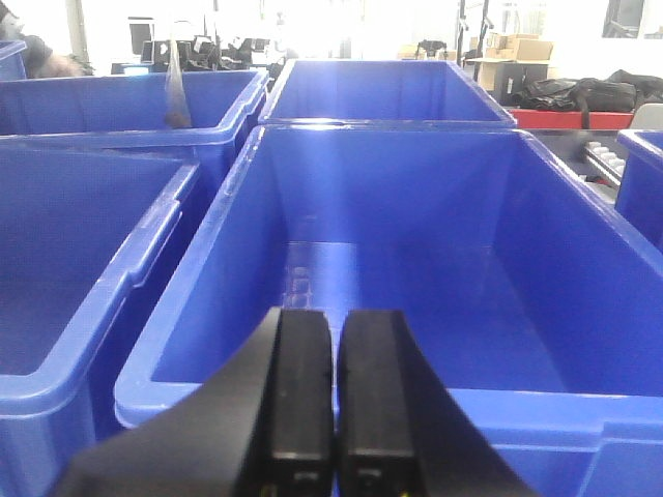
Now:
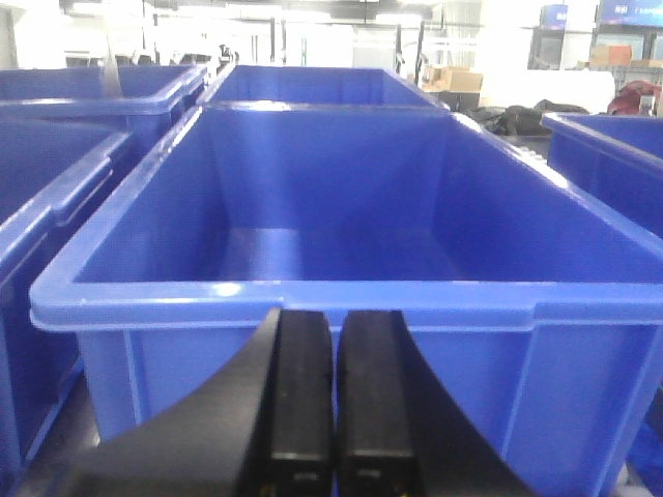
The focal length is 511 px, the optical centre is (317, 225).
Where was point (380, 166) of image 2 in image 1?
[441, 184]
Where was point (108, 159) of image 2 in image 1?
[178, 203]
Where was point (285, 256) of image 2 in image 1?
[343, 276]
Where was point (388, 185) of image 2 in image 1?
[449, 203]
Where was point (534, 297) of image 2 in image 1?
[603, 414]
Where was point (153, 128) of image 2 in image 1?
[219, 155]
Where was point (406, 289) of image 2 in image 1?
[469, 400]
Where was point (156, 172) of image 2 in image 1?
[223, 224]
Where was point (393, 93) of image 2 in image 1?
[455, 91]
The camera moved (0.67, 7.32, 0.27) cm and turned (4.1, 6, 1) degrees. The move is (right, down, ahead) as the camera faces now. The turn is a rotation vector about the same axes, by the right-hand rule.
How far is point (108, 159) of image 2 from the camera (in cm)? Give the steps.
In image 1: (178, 203)
Lens distortion: small
With the camera's turn undone = (178, 203) rotated by (-4.1, -6, -1) degrees = (119, 242)
Disparity in y = 242 - 159 = 83 px
Pixels from centre = 242 - 225 = 17 px
Depth = (focal length * move down - pixels from centre * move ahead) / disparity = (511 * 7.32 - 17 * 0.27) / 83 = (3740.52 - 4.59) / 83 = 3735.93 / 83 = 45.0 cm
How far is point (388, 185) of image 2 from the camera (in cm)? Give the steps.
In image 1: (449, 203)
Lens distortion: small
With the camera's turn undone = (449, 203) rotated by (-4.1, -6, -1) degrees = (393, 238)
Disparity in y = 238 - 185 = 53 px
Pixels from centre = 238 - 225 = 13 px
Depth = (focal length * move down - pixels from centre * move ahead) / disparity = (511 * 7.32 - 13 * 0.27) / 53 = (3740.52 - 3.51) / 53 = 3737.01 / 53 = 70.5 cm
